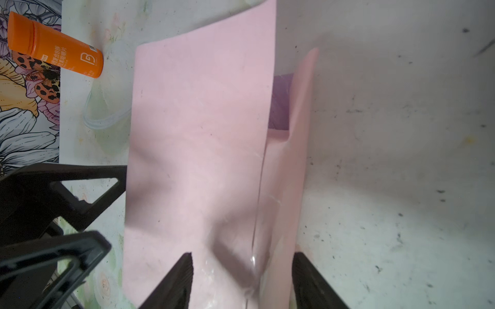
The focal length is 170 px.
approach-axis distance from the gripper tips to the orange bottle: 27.7 centimeters
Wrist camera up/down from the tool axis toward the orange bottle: Up
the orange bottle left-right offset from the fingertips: Left by 30.6 centimeters
